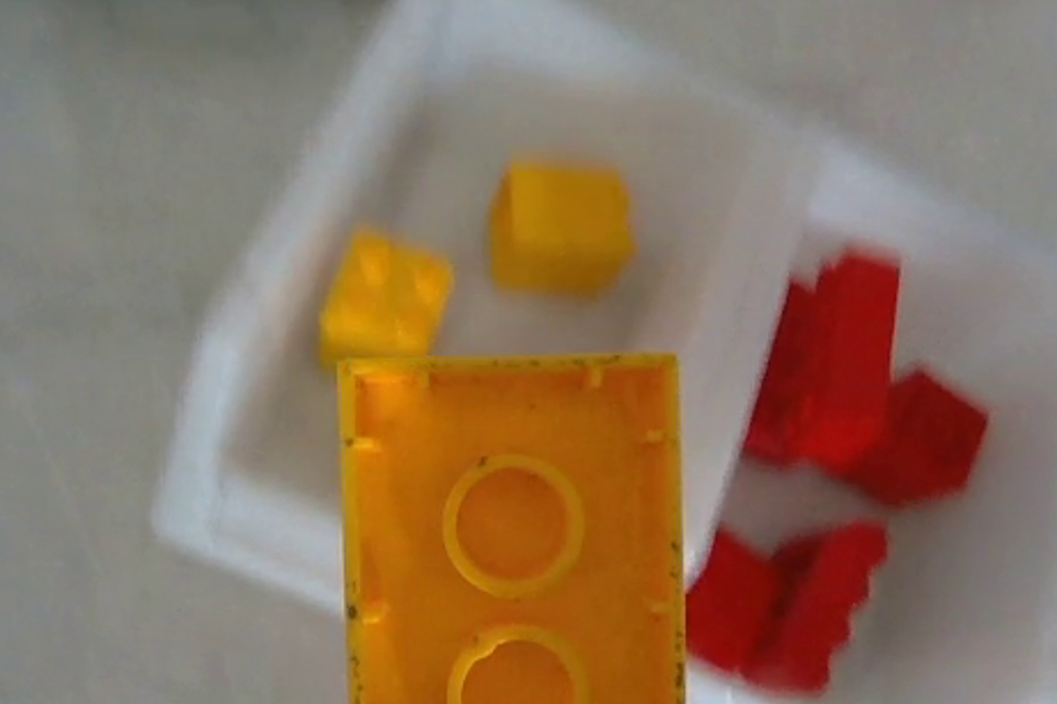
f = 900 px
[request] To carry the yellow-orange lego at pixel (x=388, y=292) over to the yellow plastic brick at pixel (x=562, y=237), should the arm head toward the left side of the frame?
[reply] no
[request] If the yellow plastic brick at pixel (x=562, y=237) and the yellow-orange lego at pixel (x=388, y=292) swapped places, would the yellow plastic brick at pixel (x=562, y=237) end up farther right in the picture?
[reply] no
